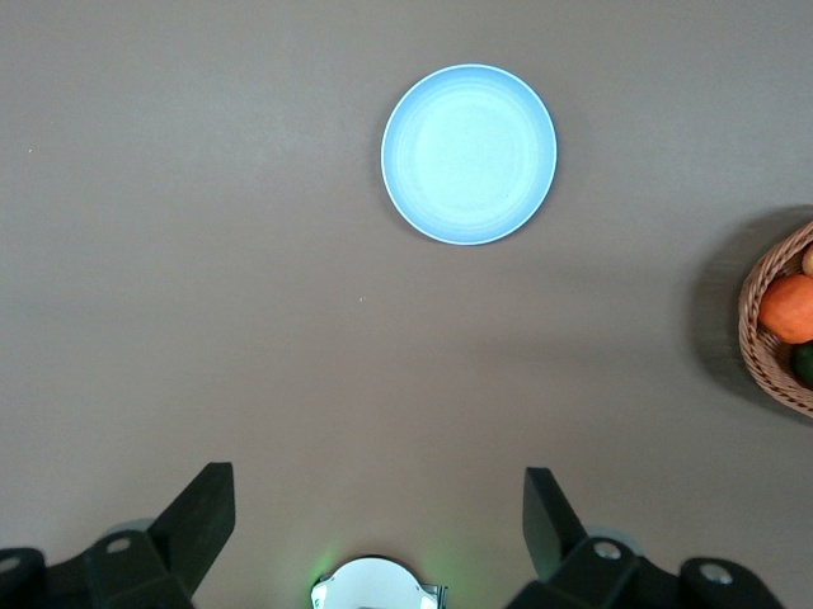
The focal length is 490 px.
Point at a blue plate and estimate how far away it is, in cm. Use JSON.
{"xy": [469, 154], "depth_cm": 57.4}
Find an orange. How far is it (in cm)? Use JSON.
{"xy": [788, 307], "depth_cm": 53.0}
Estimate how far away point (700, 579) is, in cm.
9.5
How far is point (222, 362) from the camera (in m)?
0.665
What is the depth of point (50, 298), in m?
0.656
